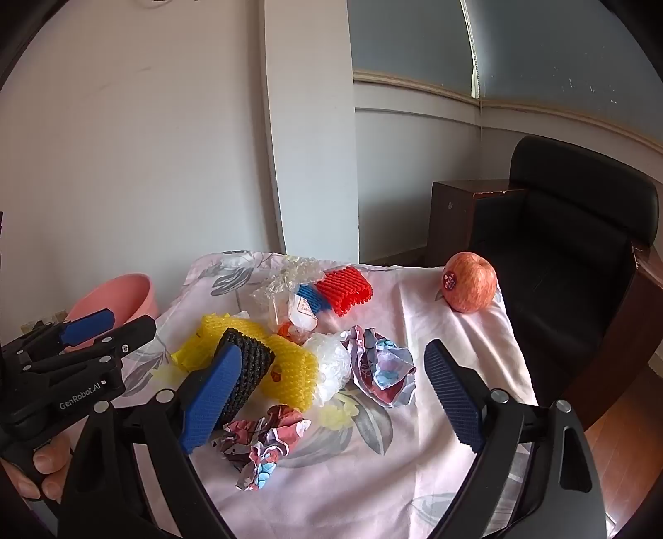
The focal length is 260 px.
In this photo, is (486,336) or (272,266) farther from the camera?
(272,266)

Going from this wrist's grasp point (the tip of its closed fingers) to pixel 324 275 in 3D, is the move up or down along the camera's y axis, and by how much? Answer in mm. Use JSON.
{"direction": "up", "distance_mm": 34}

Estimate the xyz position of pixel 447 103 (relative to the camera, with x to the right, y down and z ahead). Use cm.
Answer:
(59.4, -88.0, 101.4)

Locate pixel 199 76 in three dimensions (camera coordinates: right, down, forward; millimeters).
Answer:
(-412, -611, 531)

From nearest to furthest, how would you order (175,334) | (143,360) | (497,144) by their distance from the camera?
(143,360) → (175,334) → (497,144)

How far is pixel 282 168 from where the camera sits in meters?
0.70

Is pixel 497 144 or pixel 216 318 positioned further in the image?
pixel 497 144

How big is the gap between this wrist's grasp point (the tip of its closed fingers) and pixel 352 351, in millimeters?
121

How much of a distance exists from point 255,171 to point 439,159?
0.97m

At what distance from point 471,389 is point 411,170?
126.9cm

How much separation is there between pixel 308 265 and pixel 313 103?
573mm

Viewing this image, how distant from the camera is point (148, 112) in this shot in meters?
0.52

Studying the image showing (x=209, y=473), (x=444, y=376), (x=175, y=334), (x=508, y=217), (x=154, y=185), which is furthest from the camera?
(x=508, y=217)

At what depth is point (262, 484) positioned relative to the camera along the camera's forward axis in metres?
0.14

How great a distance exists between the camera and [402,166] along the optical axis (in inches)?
44.64

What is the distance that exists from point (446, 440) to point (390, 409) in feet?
0.21

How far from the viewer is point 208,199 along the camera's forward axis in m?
0.74

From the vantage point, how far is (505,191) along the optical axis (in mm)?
744

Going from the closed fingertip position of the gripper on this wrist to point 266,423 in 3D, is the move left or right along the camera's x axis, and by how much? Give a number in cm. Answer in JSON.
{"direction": "left", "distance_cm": 5.7}

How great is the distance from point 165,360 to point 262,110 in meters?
0.76

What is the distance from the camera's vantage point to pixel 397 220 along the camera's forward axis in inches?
49.95

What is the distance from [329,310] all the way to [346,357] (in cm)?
12.4

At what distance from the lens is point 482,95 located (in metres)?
1.05

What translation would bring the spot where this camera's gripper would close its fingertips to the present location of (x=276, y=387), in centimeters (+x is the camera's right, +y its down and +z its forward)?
(-5.2, 6.6, 8.1)

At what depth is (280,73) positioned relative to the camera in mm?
554

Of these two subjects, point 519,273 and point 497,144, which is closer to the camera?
point 519,273

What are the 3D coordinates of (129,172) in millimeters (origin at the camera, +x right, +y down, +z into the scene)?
(-651, -321, 573)
